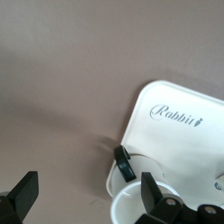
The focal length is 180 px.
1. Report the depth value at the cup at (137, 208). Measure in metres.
0.245 metres
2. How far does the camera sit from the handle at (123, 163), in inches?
9.2 inches
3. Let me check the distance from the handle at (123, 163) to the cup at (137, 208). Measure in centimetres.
6.8 centimetres
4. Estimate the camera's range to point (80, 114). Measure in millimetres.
287 millimetres
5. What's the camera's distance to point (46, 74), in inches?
10.7 inches
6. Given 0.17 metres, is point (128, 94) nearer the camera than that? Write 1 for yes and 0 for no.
0
